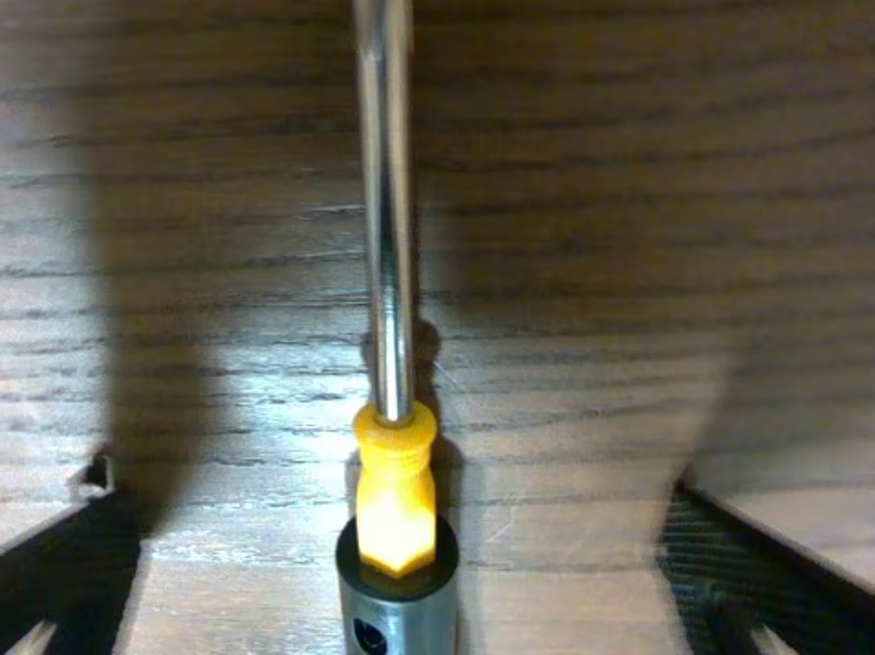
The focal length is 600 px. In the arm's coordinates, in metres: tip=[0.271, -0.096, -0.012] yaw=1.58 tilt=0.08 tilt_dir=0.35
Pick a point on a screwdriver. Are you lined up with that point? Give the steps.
Screwdriver: at (398, 544)
Going straight down, the gripper lands at: (394, 540)
Offset right in the picture ≈ 0.000 m
Offset up in the picture ≈ 0.012 m
Picture right, in the arm's axes = (cos(yaw), sin(yaw)) = (cos(1.58), sin(1.58)) = (-0.009, 1.000)
Picture up, in the arm's axes = (-sin(yaw), cos(yaw)) = (-1.000, -0.009)
Move = offset right × picture right + offset up × picture up = 0.000 × (-0.009, 1.000) + 0.012 × (-1.000, -0.009) = (-0.012, 0.000) m
New position = tip + move = (0.271, -0.096) + (-0.012, 0.000) = (0.259, -0.096) m
Distance to move = √((-0.012)² + 0.000²) = 0.012 m
Lined up (within 0.02 m)? 0.012 < 0.02, so yes
